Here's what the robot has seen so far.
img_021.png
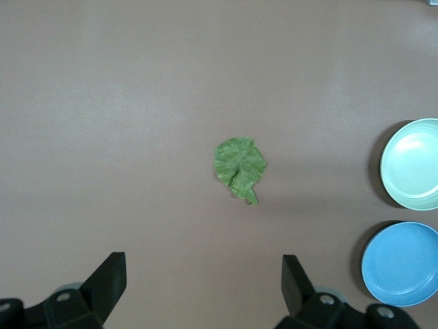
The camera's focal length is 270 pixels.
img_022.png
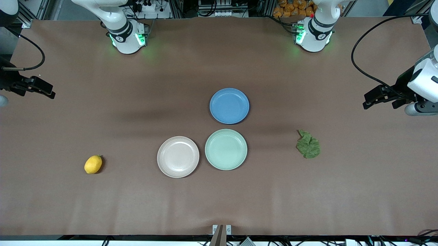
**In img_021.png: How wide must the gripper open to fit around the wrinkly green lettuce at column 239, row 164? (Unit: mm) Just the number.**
109

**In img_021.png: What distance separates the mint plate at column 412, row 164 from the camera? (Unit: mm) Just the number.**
577

